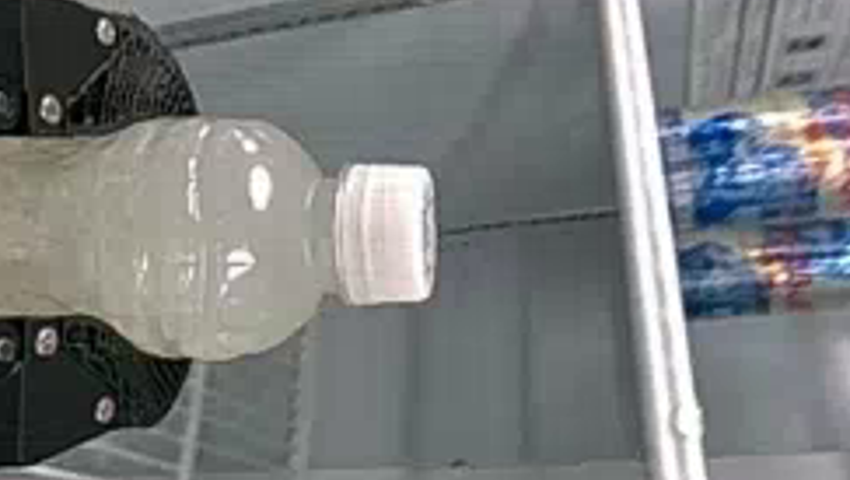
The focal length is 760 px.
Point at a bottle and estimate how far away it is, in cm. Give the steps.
Pixel: (173, 229)
Edges: (120, 131), (120, 331)
Span in the image = 331 - 131 = 200 px
Physical span ≈ 3.9 cm
Depth = focal length * physical span / span in the image = 760 * 3.9 / 200 = 14.8 cm
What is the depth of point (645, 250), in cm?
26.2
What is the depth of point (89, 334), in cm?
15.3
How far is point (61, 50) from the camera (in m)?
0.146
